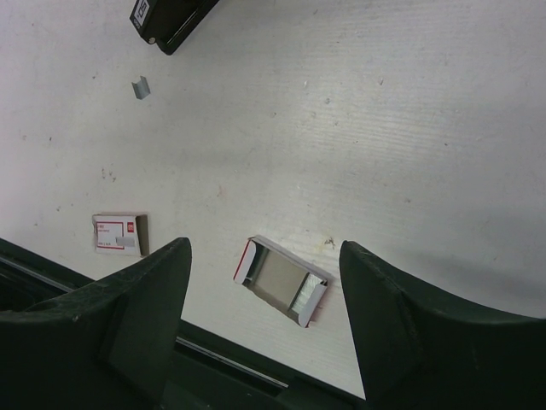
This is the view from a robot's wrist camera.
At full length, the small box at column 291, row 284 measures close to 2.7in.
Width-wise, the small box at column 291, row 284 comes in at 1.8in.
